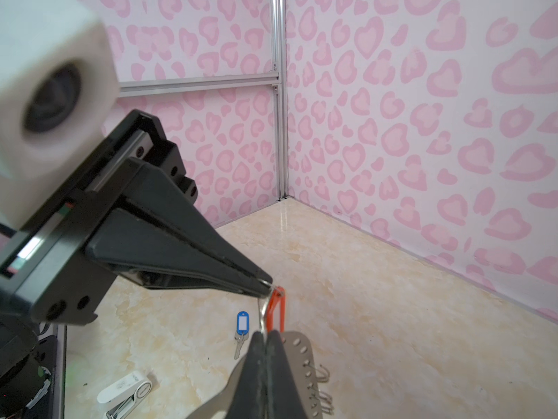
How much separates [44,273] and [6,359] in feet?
1.170

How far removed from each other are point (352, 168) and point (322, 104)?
0.664 feet

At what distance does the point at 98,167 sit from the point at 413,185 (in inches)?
24.86

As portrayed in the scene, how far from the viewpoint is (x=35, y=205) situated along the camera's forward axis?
0.087 meters

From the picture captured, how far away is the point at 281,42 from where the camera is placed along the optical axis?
75.3 centimetres

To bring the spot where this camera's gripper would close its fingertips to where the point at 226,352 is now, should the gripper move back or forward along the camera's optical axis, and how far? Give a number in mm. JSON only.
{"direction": "forward", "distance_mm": 302}

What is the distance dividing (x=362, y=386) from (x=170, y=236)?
382mm

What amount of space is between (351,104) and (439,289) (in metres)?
0.464

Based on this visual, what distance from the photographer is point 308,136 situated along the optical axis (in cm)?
79.7

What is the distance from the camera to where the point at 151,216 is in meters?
0.102

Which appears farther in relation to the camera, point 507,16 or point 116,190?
point 507,16

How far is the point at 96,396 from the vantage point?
0.340 m

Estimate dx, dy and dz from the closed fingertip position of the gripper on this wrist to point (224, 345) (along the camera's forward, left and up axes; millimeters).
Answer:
(314, 91, -173)

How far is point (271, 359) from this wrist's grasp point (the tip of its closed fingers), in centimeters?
1.9

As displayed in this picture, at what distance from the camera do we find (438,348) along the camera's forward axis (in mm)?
401

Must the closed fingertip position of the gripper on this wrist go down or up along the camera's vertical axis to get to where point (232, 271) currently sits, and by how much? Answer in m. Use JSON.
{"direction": "up", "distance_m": 0.024}

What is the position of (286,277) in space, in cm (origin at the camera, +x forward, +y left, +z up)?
(54.5, -1.6, -14.7)

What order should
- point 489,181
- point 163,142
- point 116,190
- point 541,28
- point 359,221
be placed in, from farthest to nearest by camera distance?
point 359,221 → point 489,181 → point 541,28 → point 163,142 → point 116,190

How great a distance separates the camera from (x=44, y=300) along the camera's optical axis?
8.0 centimetres

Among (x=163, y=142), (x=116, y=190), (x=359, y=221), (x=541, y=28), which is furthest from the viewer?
(x=359, y=221)

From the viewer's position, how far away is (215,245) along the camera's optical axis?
0.358ft

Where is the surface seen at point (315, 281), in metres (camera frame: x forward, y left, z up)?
(0.532, -0.078, -0.152)

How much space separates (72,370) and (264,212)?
1.928 feet

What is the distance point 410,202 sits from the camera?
23.78 inches

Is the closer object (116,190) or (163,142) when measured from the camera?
(116,190)

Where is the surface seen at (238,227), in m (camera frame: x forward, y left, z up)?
(0.738, 0.132, -0.054)

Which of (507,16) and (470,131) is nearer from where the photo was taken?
(507,16)
